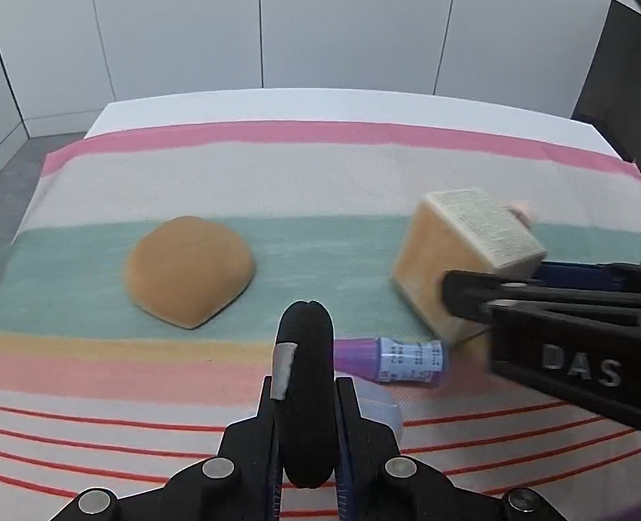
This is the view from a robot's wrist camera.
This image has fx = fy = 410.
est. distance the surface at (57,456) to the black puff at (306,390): 13.6 cm
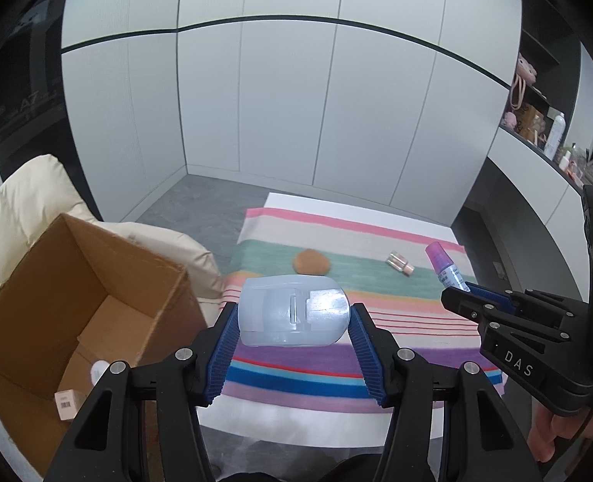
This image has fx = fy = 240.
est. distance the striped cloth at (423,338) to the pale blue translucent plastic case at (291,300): 36.3 cm
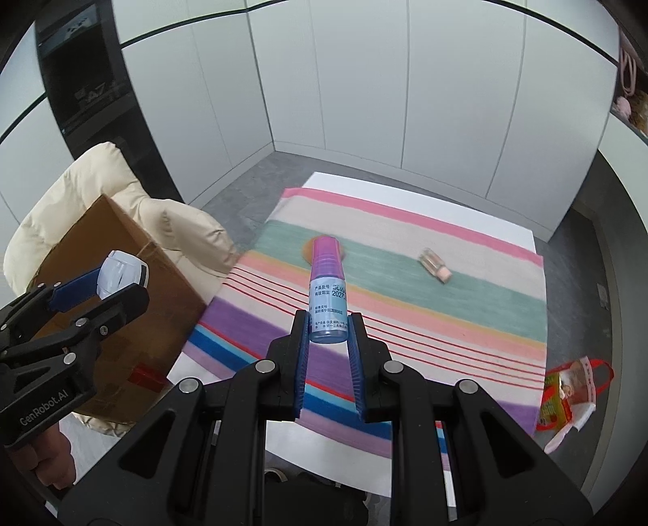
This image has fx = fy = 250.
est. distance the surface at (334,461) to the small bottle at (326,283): 26.0 cm
